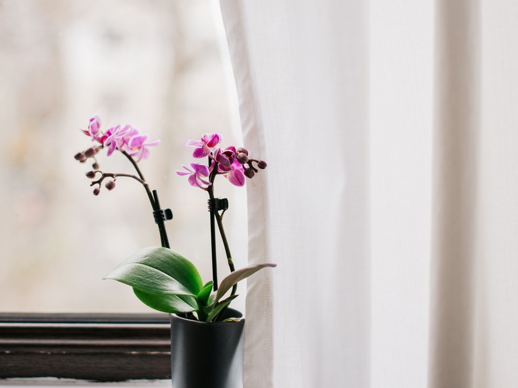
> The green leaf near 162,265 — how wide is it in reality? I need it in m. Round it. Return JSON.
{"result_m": 0.05}
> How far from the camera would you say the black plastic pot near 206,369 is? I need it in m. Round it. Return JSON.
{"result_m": 0.59}
